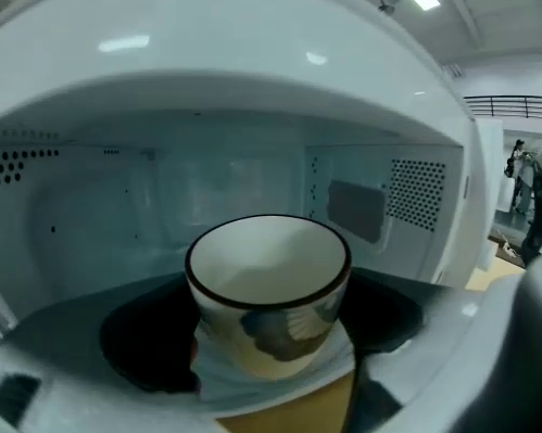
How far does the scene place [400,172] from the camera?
0.497 feet

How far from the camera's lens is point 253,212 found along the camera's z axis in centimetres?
31.7

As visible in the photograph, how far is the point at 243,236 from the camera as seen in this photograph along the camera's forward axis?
120mm

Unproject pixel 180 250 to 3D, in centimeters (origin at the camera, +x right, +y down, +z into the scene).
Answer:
(-15.1, 6.0, 25.6)

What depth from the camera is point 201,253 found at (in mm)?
107

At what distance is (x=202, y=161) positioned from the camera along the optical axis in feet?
0.83

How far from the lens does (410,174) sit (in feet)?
0.46

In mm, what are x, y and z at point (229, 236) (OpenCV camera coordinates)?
(-30, 15, 117)

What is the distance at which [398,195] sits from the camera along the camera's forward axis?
160 mm

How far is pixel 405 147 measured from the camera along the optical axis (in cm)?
13.8

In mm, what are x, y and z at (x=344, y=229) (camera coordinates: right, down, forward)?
(116, 22, 249)

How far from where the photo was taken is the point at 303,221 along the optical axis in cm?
12.1
